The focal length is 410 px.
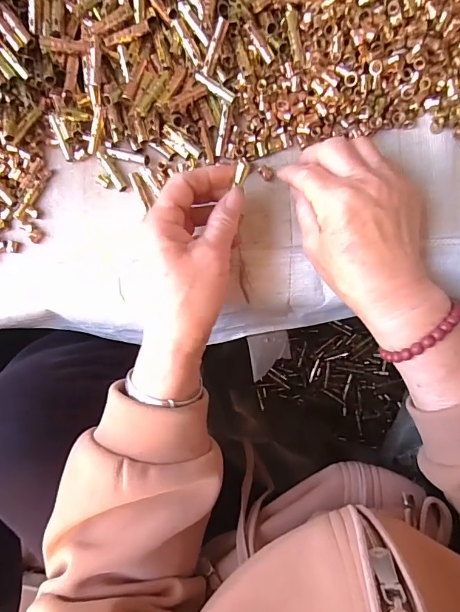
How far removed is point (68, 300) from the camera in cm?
35.6

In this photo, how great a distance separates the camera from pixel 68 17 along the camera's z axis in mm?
333

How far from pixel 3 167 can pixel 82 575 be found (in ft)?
1.06

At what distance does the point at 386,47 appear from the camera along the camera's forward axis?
30.0 cm

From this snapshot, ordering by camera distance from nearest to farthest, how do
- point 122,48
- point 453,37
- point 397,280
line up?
1. point 397,280
2. point 453,37
3. point 122,48

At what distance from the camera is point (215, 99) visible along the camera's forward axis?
1.104 ft

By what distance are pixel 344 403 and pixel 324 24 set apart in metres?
0.50

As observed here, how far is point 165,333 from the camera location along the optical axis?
10.43 inches

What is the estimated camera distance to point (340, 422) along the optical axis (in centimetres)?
64.0

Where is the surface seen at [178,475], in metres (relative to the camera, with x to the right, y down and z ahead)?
(-0.033, 0.110, 0.266)

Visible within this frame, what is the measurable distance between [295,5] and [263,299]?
0.748 feet

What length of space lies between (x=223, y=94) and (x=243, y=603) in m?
0.35

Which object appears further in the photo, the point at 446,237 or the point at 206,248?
the point at 446,237

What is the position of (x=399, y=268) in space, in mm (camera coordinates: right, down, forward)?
(110, -25, 265)

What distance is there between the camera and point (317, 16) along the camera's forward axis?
300mm

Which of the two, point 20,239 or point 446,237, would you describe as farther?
point 20,239

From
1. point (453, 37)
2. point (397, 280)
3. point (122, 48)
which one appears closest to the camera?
point (397, 280)

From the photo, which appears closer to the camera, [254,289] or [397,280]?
[397,280]

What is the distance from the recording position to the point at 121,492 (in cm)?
25.7

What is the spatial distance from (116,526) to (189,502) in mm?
51

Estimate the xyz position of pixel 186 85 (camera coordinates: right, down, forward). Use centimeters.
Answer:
(-3.6, -17.8, 33.1)

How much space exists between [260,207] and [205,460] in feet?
0.66

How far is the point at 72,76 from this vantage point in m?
0.34
